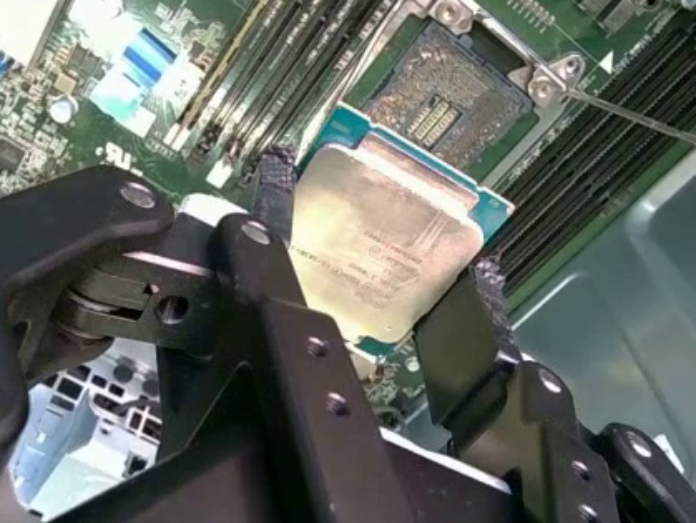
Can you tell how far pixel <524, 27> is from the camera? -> 9.5 inches.
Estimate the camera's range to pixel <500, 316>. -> 5.5 inches.
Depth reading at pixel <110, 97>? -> 9.8 inches.
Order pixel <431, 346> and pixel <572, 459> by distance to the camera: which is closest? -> Pixel <572, 459>.
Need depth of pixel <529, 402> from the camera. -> 4.4 inches.
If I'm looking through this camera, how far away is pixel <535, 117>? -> 10.2 inches.
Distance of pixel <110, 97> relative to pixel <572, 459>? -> 8.5 inches.
